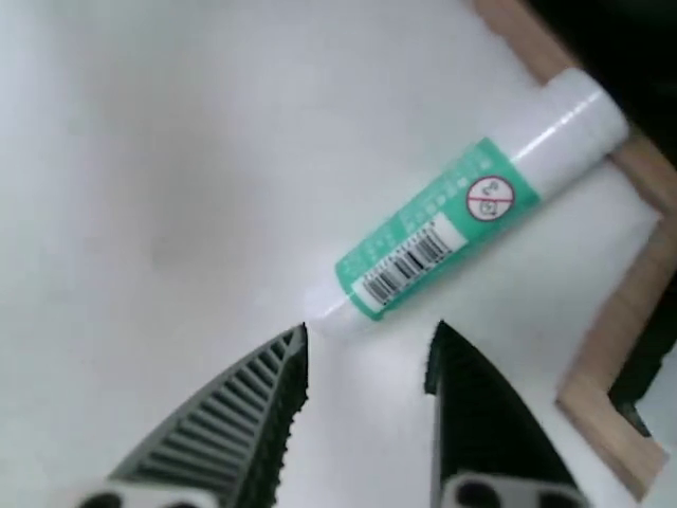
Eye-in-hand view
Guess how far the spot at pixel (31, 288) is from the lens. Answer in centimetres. roughly 15.6 cm
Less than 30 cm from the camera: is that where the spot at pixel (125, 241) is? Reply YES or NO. YES
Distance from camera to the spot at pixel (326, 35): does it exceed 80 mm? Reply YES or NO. YES
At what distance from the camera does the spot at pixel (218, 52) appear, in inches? roughly 4.7 in
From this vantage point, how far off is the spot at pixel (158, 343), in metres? roughly 0.159 m
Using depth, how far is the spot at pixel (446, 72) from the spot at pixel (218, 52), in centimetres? roughly 5.6 cm
